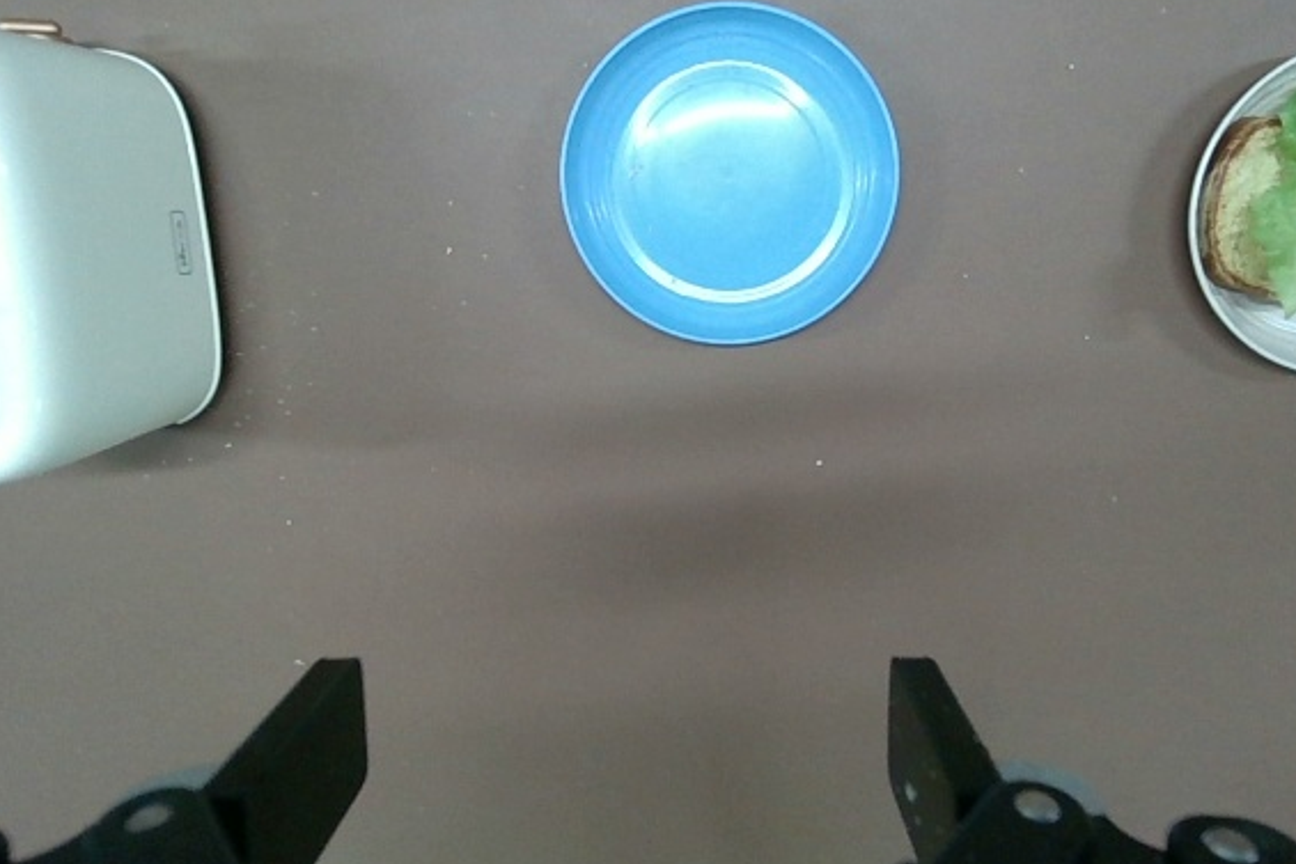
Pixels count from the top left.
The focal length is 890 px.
Q: Can you estimate how wide the blue plate actually is?
A) 13.0 cm
B) 30.3 cm
C) 8.6 cm
D) 19.9 cm
A: D
Q: Which is more close to camera, the blue plate or the white toaster?
A) the white toaster
B) the blue plate
A: A
